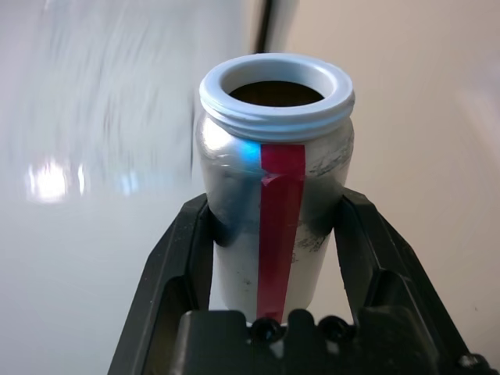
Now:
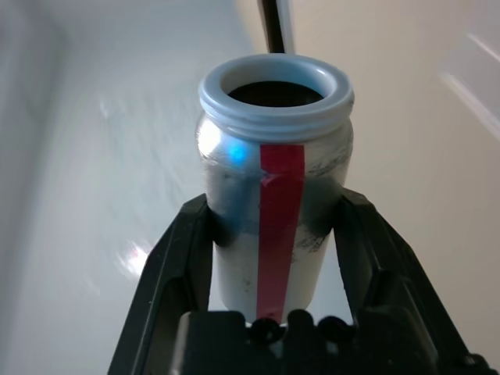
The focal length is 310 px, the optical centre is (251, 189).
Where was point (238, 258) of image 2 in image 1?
on the gripper
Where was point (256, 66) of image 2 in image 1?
moved
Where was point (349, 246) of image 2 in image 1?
on the gripper
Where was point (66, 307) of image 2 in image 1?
out of view
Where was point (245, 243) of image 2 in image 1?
on the gripper
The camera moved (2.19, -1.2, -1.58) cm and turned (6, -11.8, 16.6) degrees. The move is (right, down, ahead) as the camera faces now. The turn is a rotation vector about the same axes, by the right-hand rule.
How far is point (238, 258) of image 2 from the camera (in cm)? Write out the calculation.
Same point in image 1: it moves with the camera, so can't triangulate
Depth ≈ 10.6 cm
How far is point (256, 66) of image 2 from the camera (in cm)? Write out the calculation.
Same point in image 1: it moved, so can't triangulate
Depth ≈ 9.7 cm
